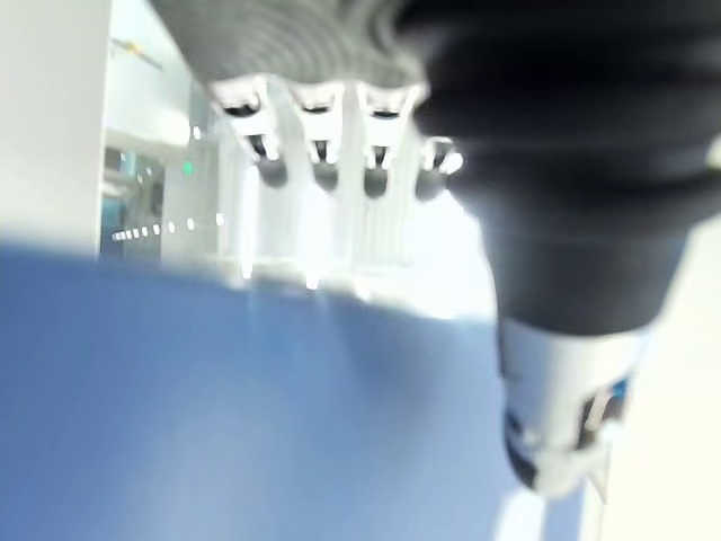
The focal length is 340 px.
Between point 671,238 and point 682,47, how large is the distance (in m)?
0.031

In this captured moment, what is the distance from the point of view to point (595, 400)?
7.6cm

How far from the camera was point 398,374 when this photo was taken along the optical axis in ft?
0.551

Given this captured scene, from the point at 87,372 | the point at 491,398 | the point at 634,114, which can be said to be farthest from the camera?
the point at 491,398

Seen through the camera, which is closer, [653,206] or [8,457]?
[653,206]

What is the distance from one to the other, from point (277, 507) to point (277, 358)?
56mm

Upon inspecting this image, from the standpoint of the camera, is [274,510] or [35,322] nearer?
[35,322]

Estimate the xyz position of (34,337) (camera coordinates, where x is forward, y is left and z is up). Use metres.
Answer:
(0.083, 0.082, -0.015)

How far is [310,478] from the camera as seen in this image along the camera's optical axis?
137 millimetres

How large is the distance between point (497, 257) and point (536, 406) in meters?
0.039

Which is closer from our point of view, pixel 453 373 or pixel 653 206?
pixel 653 206

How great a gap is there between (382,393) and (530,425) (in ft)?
0.274

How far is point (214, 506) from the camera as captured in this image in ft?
0.370

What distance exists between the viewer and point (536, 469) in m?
0.132

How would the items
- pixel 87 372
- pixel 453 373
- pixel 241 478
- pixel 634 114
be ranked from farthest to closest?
pixel 453 373 → pixel 241 478 → pixel 87 372 → pixel 634 114

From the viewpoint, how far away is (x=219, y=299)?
11.4 centimetres

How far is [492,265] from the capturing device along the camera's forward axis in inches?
2.94

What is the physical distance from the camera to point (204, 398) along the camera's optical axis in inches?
4.33

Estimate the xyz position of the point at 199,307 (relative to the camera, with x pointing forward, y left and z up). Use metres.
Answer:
(0.110, 0.054, -0.009)

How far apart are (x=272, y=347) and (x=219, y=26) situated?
95 millimetres

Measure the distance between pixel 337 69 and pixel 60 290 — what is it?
8.8 centimetres

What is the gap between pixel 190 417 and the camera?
108mm

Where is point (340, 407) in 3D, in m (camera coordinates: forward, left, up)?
(0.146, 0.012, -0.056)
